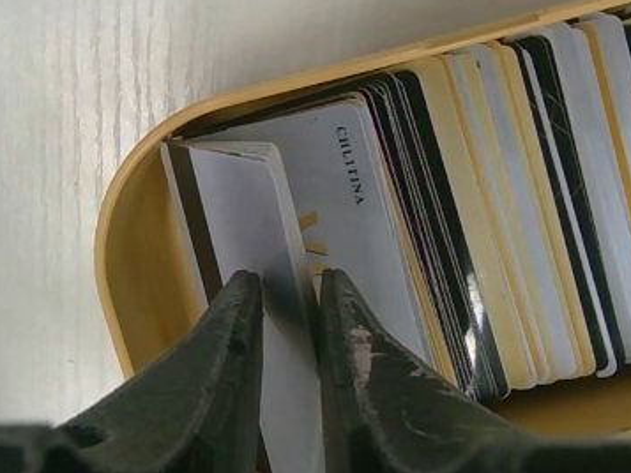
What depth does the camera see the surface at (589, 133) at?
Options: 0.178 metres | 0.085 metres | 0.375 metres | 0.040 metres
0.178 metres
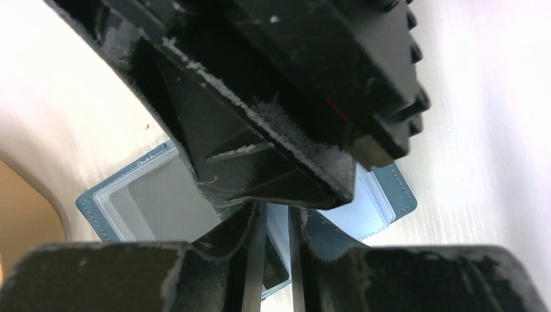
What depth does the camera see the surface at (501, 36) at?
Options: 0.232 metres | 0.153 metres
0.153 metres
